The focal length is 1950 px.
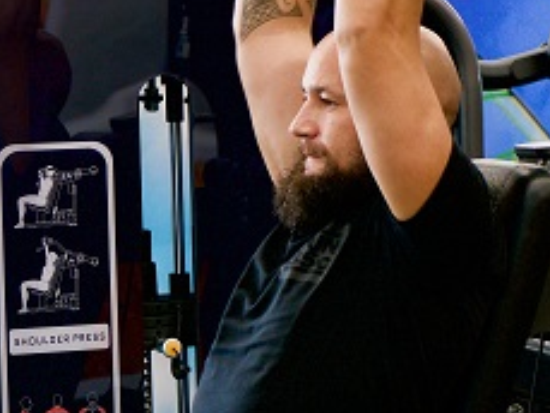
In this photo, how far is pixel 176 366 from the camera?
10.4 feet

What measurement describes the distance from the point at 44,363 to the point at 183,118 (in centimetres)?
45

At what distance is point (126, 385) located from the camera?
122 inches

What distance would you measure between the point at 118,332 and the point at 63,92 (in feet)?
1.29

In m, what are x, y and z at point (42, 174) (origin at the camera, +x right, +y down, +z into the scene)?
(-0.36, -0.05, 3.02)

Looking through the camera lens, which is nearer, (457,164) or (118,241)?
(457,164)

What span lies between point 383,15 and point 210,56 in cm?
102

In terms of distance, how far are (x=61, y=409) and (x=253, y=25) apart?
748mm

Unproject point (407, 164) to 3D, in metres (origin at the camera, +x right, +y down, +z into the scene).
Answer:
(0.14, -0.05, 2.11)

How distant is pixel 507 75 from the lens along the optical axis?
3380 millimetres

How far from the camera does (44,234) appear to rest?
3.03 m

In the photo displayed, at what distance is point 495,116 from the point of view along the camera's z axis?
15.0 ft

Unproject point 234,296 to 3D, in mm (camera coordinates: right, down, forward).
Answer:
(-49, 109, 2368)

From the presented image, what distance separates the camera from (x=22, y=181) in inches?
118

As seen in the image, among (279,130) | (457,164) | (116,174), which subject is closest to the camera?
(457,164)

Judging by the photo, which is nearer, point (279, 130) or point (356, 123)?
point (356, 123)

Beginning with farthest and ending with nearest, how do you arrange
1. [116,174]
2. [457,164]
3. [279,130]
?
[116,174] > [279,130] > [457,164]

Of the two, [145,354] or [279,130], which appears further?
[145,354]

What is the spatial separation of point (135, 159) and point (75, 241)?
162 mm

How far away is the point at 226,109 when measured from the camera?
314cm

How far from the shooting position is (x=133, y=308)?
3112mm

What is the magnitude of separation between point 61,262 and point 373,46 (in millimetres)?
1044

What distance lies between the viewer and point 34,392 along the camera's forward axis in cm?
304
